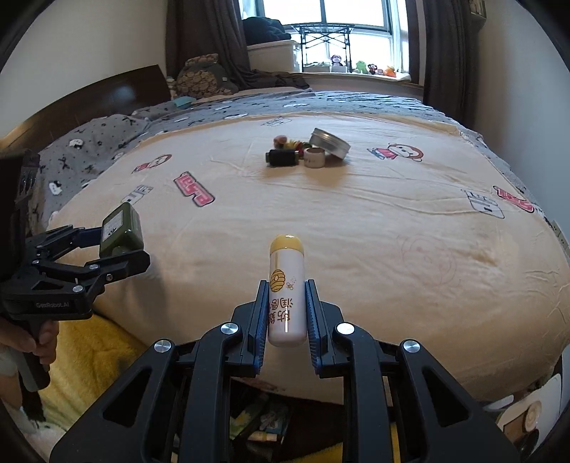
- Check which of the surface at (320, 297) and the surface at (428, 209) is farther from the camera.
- The surface at (428, 209).
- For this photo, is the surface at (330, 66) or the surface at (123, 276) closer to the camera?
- The surface at (123, 276).
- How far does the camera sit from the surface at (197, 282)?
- Approx. 0.194 meters.
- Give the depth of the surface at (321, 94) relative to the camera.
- Approx. 1.028 meters.
